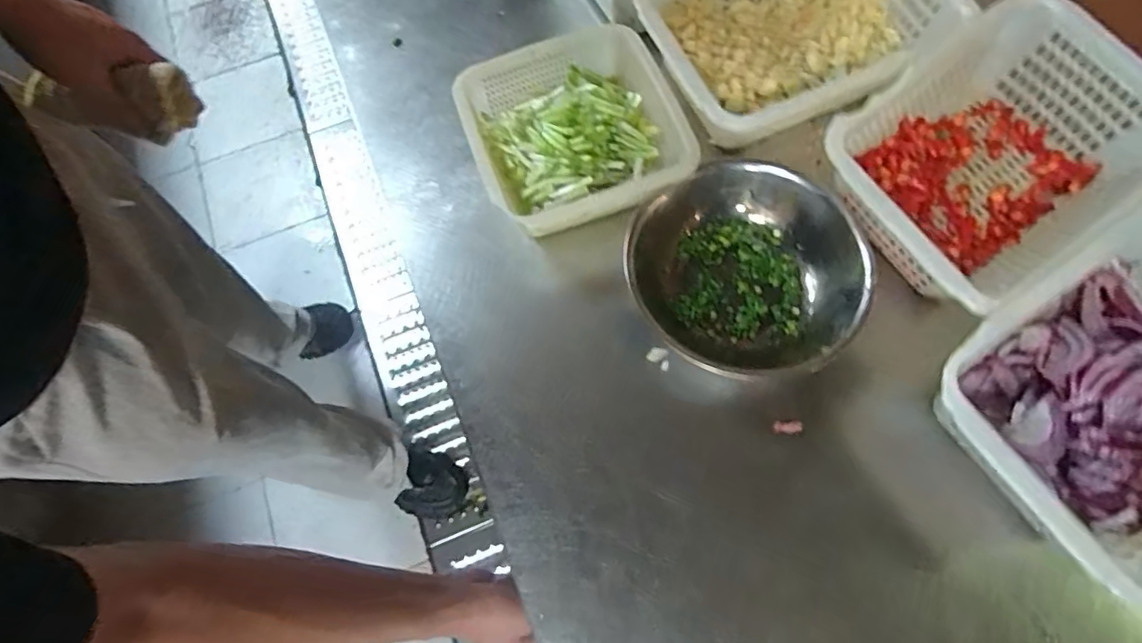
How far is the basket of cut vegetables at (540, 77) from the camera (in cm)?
50.0
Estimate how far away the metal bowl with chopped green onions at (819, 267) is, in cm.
45.5
